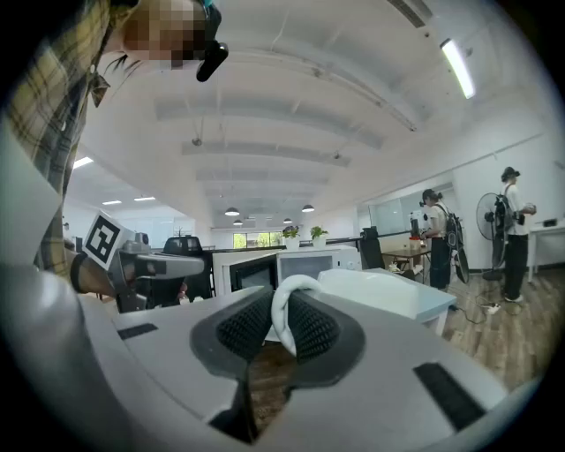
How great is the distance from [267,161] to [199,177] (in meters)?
2.474

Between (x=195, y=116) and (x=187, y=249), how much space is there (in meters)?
2.652

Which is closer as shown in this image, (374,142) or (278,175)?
(374,142)

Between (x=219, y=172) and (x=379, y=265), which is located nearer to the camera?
(x=379, y=265)

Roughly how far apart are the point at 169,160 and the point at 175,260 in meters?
4.047

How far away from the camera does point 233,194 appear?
5169 mm

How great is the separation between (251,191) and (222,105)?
3.349 m

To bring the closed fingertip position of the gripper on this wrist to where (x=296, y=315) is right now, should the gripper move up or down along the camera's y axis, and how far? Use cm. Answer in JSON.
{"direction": "down", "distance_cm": 1.9}

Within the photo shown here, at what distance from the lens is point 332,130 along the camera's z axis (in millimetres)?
2741

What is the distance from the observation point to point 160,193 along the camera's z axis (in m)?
2.855

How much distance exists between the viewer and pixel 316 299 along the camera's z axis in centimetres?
8.1

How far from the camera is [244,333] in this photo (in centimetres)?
6.8

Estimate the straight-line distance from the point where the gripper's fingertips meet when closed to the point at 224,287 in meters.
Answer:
0.356

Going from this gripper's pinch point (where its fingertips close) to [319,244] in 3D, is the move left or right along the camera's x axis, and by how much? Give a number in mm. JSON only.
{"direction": "right", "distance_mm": 231}

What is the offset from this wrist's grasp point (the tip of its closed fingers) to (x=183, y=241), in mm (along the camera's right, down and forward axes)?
(-919, 124, 950)

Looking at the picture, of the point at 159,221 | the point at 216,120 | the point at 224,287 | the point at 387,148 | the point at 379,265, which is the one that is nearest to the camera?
the point at 224,287

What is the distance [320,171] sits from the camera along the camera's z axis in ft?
15.125

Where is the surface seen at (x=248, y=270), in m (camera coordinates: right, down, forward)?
(-0.130, 0.181, 0.475)

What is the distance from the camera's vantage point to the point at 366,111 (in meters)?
2.061

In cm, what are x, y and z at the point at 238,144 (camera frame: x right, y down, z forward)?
(-119.0, -209.7, 317.2)

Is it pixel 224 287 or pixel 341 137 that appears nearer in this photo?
pixel 224 287

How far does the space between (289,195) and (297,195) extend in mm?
365

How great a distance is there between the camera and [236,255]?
3.931 feet

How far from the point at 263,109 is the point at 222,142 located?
4.562 feet

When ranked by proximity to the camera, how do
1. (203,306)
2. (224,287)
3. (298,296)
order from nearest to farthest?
(203,306) → (298,296) → (224,287)

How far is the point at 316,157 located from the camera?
3.908 metres

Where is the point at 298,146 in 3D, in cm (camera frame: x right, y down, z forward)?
(43.7, -213.6, 340.6)
